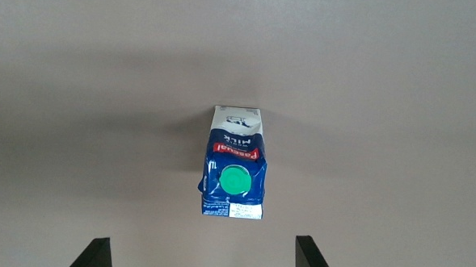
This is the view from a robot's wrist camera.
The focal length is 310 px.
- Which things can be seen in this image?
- A carton and two dark gripper tips are visible on or above a plain surface.
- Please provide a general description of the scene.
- A blue and white carton with a green cap and a red label rests on a plain, light grey-beige surface. The dark tips of a gripper are visible at the bottom edge of the view, and soft shadows fall across the surface.
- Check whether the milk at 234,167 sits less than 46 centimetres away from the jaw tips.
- Yes
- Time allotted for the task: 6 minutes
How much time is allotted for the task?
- 6 minutes.
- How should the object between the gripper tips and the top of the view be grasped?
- Gently by its sides, without crushing it.
